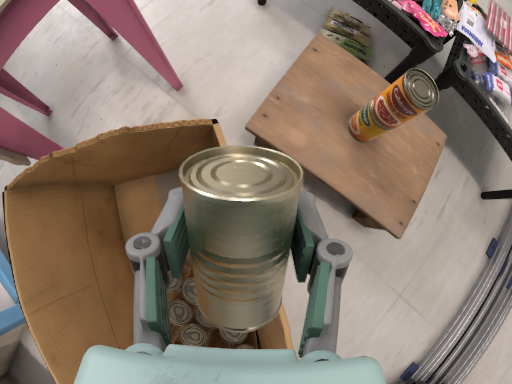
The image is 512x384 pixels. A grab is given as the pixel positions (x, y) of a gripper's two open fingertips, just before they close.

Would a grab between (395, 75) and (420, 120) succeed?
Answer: Yes

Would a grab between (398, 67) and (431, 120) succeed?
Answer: Yes

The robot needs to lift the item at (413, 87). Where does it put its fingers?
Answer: [[391, 72], [424, 122]]

